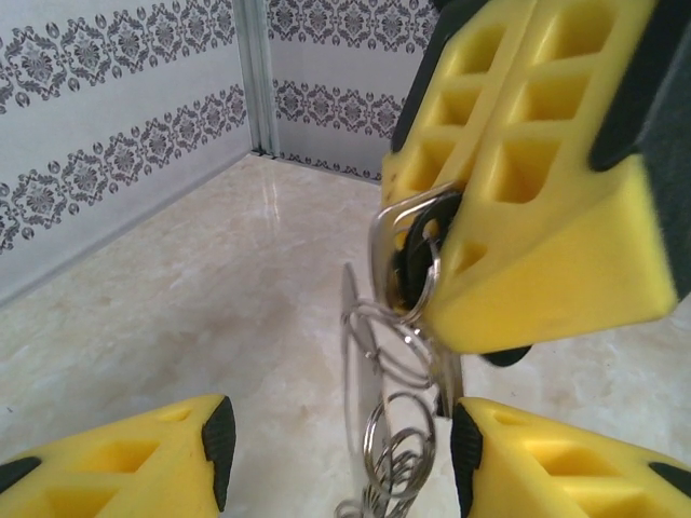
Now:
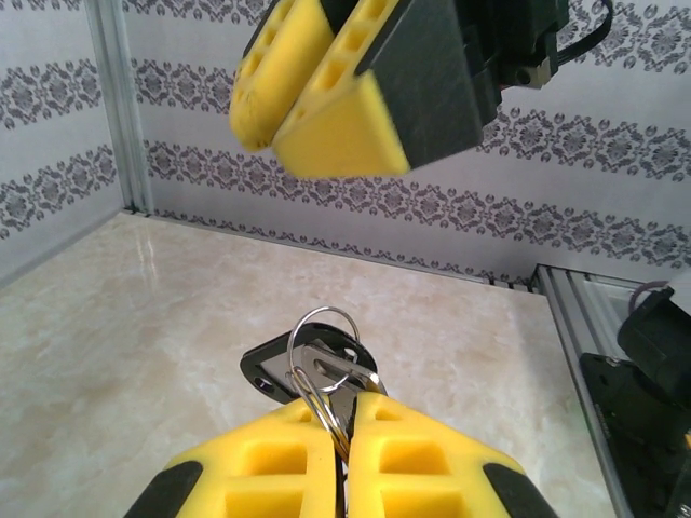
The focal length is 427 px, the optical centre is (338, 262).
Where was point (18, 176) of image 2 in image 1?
[160, 114]
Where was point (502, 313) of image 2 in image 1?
hidden
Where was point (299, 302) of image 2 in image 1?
hidden
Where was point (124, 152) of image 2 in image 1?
[254, 92]
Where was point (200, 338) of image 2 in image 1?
[320, 284]
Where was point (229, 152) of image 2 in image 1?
[358, 91]
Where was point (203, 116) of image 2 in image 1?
[333, 50]
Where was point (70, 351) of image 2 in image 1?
[198, 284]
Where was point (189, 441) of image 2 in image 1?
[305, 388]
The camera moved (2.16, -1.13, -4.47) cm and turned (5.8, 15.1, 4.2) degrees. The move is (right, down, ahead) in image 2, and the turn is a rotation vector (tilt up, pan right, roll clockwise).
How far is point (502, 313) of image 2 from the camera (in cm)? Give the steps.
Match in image 1: hidden, so can't triangulate
Depth ≈ 57.9 cm
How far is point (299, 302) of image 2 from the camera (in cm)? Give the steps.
Match in image 1: hidden, so can't triangulate
Depth ≈ 56.3 cm
